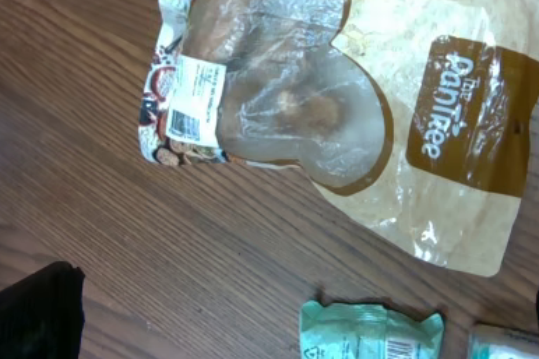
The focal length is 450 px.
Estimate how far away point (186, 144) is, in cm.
26.0
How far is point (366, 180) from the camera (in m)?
0.236
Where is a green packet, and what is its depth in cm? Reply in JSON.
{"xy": [363, 340], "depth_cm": 24.7}
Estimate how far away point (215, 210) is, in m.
0.292
